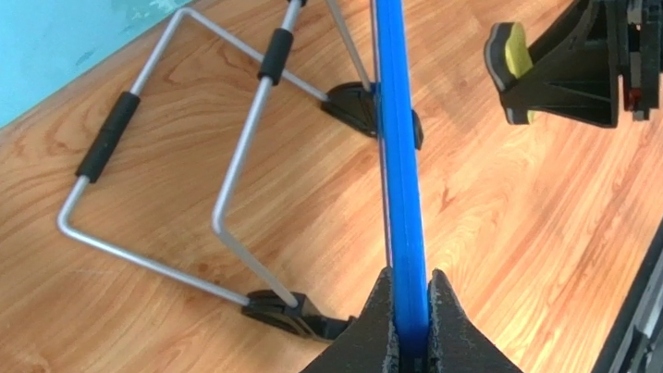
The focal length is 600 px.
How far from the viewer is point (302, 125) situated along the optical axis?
400mm

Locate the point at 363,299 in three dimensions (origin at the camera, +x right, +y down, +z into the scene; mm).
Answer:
(22, 72, 384)

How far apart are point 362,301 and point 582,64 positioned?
0.658 feet

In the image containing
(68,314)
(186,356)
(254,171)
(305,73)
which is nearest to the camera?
(68,314)

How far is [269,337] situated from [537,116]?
13.27 inches

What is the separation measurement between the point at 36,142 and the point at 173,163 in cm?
6.5

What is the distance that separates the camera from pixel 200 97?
367 millimetres

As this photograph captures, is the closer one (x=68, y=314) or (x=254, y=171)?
(x=68, y=314)

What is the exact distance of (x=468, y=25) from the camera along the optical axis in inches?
20.66

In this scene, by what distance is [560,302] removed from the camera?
0.49 m

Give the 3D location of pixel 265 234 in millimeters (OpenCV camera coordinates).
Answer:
(-37, 29, 363)

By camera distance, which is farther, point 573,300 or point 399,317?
point 573,300

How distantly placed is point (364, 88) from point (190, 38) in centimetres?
12.3

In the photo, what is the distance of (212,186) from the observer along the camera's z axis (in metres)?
0.35

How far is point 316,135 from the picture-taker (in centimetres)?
40.3

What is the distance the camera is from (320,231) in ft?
1.26

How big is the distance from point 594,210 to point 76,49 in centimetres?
45.2

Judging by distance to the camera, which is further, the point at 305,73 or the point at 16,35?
the point at 305,73

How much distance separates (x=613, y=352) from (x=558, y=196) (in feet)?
0.50

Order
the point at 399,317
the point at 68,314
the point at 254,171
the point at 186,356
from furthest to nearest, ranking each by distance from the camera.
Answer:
1. the point at 254,171
2. the point at 186,356
3. the point at 68,314
4. the point at 399,317

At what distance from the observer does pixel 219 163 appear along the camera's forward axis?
0.36 m

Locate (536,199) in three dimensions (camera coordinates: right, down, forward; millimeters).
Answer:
(181, 11, 509)

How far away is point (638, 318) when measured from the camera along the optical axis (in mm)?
544
